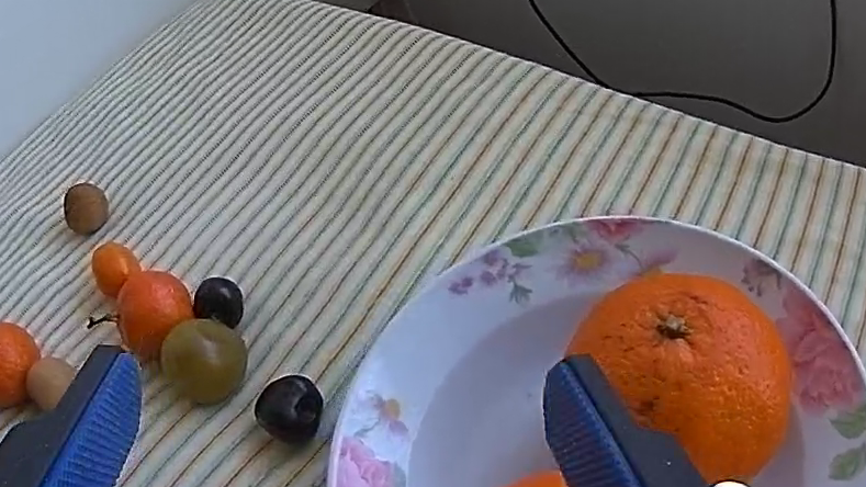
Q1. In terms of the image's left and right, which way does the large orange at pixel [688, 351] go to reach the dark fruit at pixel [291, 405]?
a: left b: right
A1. a: left

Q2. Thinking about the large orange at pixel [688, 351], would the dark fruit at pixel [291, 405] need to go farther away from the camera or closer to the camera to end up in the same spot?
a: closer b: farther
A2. a: closer

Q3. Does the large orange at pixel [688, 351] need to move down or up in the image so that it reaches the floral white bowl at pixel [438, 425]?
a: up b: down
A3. b: down

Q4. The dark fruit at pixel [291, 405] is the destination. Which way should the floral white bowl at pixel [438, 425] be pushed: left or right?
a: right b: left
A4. b: left

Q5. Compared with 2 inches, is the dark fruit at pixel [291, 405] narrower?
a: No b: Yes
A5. b: Yes

